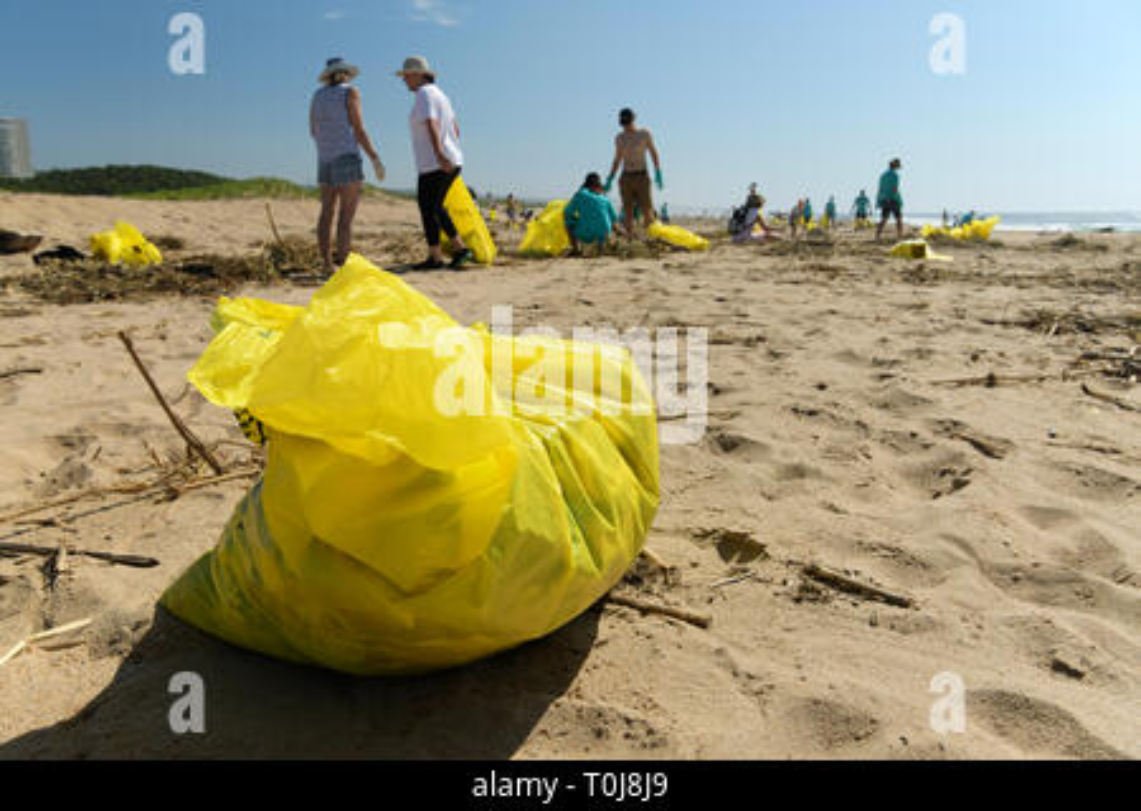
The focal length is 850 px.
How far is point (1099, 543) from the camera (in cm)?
122.0
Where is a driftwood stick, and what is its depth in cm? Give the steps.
Pixel: (171, 411)
Endpoints: (120, 333), (219, 475)
Size in pixels = √((219 − 120)² + (475 − 333)²) = 173 px
True size ≈ 27.5 cm
Distance from the camera = focal length × true size ÷ size in pixels = 850 × 27.5 ÷ 173 = 135.1 cm
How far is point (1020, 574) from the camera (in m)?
1.182
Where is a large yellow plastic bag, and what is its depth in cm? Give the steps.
Pixel: (417, 480)
Endpoints: (239, 505), (655, 465)
Size in pixels = √((655 − 239)² + (505 − 465)²) = 418 px
True size ≈ 47.5 cm
Distance from the camera = focal length × true size ÷ size in pixels = 850 × 47.5 ÷ 418 = 96.6 cm
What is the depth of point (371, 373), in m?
0.925
